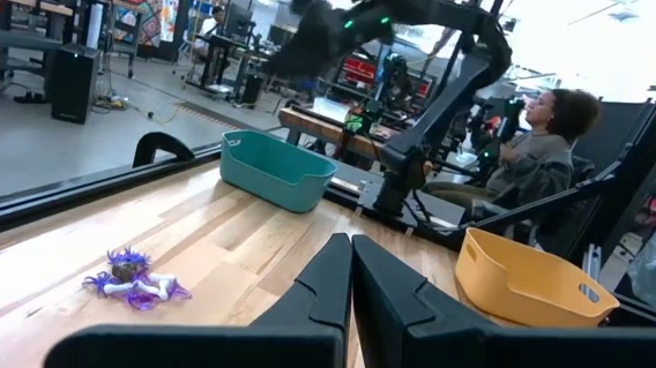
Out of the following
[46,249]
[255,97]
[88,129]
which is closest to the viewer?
[46,249]

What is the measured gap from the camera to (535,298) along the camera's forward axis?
0.517 metres

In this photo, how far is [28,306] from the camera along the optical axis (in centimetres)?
28.7

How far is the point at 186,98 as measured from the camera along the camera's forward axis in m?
5.174

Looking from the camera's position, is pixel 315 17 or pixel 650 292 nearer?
pixel 315 17

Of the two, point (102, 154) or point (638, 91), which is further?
point (638, 91)

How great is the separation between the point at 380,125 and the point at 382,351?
2.077 metres

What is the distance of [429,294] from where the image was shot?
68 mm

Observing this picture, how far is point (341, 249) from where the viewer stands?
9.0 cm

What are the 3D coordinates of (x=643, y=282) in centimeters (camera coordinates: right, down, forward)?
(207.1, 64.4, 246.1)

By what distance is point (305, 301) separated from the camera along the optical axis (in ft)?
0.212

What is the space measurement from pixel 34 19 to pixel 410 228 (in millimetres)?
4004

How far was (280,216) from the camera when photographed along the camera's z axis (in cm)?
61.9

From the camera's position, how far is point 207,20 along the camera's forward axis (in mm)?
5099

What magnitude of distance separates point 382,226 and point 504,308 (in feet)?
0.878

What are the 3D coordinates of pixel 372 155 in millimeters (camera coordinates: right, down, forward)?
(211, -137, 1795)

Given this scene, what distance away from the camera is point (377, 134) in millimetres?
1959

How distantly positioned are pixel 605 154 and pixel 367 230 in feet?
11.922

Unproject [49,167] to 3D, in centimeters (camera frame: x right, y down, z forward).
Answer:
(-174.5, -10.1, 228.0)

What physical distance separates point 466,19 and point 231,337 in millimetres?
721

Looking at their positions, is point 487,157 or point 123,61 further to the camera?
point 123,61

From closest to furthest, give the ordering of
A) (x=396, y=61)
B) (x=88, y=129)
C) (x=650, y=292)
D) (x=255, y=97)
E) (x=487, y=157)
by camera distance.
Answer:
(x=396, y=61)
(x=487, y=157)
(x=650, y=292)
(x=88, y=129)
(x=255, y=97)

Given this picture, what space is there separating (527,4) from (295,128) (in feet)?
13.653
